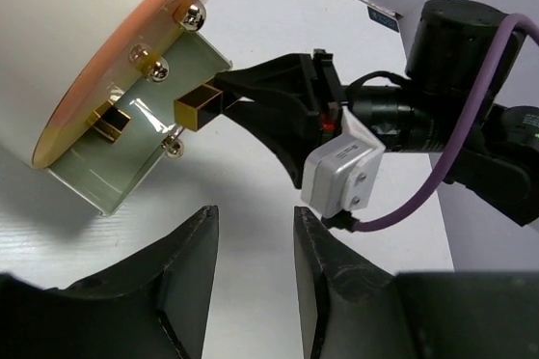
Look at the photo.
How far forward along the approach axis does the drawer at (x=131, y=163) sit relative to the gripper's fingertips?
Around 13.7 cm

Could you work out how far sideways the hand has to go to line up with the drawer at (x=131, y=163)?
11.8 cm to the left

